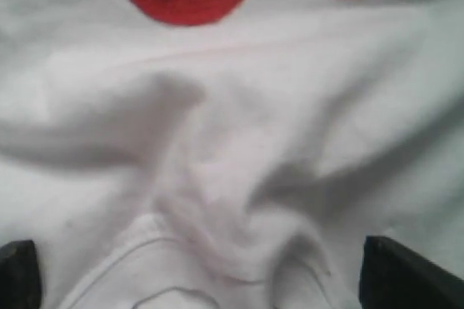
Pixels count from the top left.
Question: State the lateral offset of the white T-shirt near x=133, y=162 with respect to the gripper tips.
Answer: Close to 2 centimeters to the left.

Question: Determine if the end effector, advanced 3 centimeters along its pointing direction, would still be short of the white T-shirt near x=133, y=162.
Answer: nope

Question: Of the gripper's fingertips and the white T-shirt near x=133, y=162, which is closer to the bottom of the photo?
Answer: The gripper's fingertips are nearer the bottom of the photo than the white T-shirt near x=133, y=162.

